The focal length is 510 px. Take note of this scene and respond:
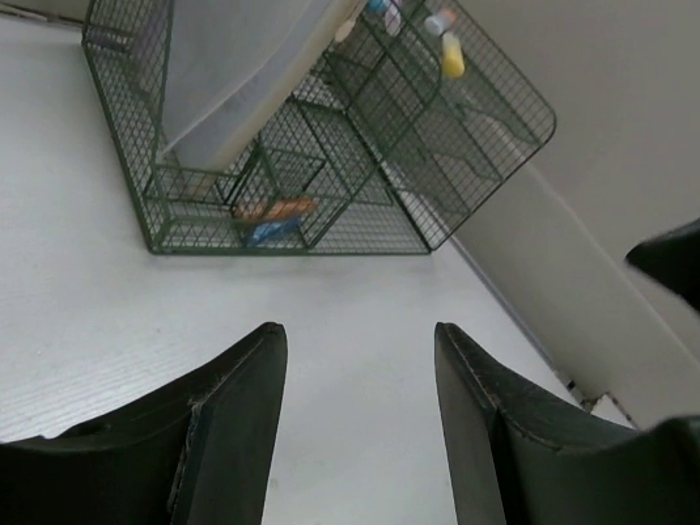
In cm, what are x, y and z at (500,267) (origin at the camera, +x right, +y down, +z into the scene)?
(24.4, 0.9, 81.7)

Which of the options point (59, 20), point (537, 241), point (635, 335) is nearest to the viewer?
point (59, 20)

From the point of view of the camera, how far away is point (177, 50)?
0.528 m

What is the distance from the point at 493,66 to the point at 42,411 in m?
0.725

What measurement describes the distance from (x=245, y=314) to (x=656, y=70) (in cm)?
59.9

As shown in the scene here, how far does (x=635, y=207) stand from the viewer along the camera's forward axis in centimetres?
68.2

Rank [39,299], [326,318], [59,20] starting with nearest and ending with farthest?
[39,299] < [326,318] < [59,20]

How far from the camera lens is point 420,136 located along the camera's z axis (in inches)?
32.06

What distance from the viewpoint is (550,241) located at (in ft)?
2.501

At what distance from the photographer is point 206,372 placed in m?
0.104

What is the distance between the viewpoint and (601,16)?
673 millimetres

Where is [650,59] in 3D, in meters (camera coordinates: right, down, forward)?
(0.390, -0.263, 0.643)

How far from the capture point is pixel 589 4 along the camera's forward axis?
680 millimetres

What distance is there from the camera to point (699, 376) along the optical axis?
2.178 ft

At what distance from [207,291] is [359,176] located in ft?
1.151

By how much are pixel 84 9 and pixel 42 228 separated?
352 millimetres

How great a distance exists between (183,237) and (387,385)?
0.798 ft

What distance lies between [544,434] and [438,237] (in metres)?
0.708

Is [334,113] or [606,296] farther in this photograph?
[334,113]

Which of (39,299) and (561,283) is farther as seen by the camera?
(561,283)

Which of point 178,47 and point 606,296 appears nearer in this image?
point 178,47

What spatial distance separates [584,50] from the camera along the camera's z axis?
2.274 ft

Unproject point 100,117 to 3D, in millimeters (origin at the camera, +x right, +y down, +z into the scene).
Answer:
(-250, -145, 527)
